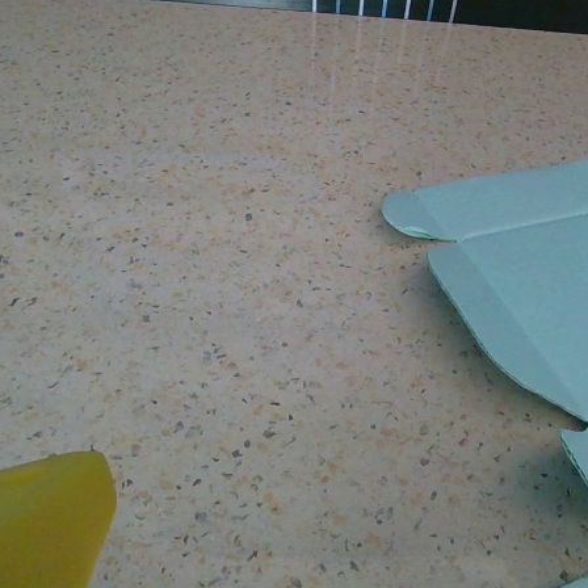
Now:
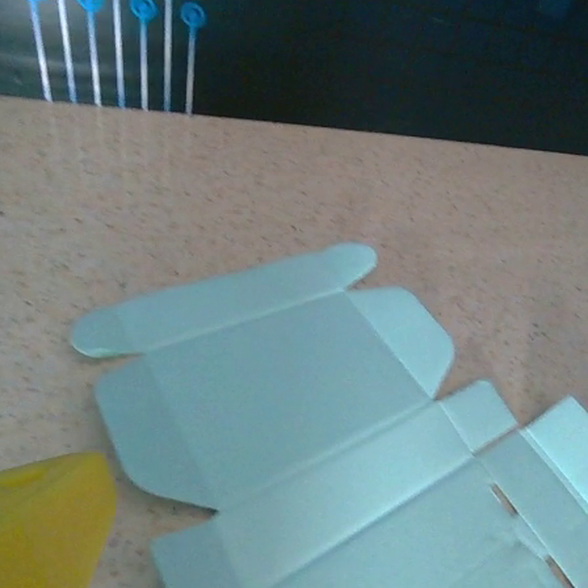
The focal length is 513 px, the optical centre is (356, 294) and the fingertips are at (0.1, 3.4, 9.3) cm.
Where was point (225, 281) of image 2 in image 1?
[530, 176]
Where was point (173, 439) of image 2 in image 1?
[512, 333]
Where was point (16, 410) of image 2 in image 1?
[332, 284]
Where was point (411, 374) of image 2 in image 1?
out of view
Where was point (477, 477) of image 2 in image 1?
out of view
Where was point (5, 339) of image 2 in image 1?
[311, 215]
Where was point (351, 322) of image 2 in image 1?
out of view
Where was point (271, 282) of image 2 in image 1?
[583, 181]
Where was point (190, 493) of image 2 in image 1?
[555, 395]
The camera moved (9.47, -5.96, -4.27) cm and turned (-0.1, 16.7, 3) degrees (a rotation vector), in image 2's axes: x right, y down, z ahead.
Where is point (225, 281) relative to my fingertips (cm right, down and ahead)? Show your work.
In image 1: (530, 176)
Lens distortion: small
With the camera's turn undone = (530, 176) rotated by (0.1, -16.7, -3) degrees = (368, 176)
Shift in x = 368 - 225 = 143 px
Pixels from centre = 368 - 356 = 12 px
Depth = (focal length * move right - pixels from centre * move ahead) / shift = (513 * 9.47 - 12 * (-4.27)) / 143 = (4858.11 - (-51.24)) / 143 = 4909.35 / 143 = 34.3 cm
Right of the camera = (x - centre x) * depth / focal length = (225 - 356) * 34.3 / 513 = -8.8 cm
Down from the camera = (y - centre y) * depth / focal length = (281 - 294) * 34.3 / 513 = -0.9 cm
From the fingertips = (right, down, depth) - fingertips = (-8.8, -0.9, 34.3) - (0.1, 3.4, 9.3) = (-8.9, -4.3, 25.0) cm
If I closed now, would that point be between the fingertips? no
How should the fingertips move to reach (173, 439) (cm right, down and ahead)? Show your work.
In image 1: (512, 333)
Lens distortion: small
With the camera's turn undone = (512, 333) rotated by (0.1, -16.7, -3) degrees = (360, 326)
Shift in x = 360 - 173 = 187 px
Pixels from centre = 360 - 356 = 4 px
Depth = (focal length * move right - pixels from centre * move ahead) / shift = (513 * 9.47 - 4 * (-4.27)) / 187 = (4858.11 - (-17.08)) / 187 = 4875.19 / 187 = 26.1 cm
Right of the camera = (x - centre x) * depth / focal length = (173 - 356) * 26.1 / 513 = -9.3 cm
Down from the camera = (y - centre y) * depth / focal length = (439 - 294) * 26.1 / 513 = 7.4 cm
From the fingertips = (right, down, depth) - fingertips = (-9.3, 7.4, 26.1) - (0.1, 3.4, 9.3) = (-9.4, 4.0, 16.8) cm
If I closed now, would that point be between the fingertips? no
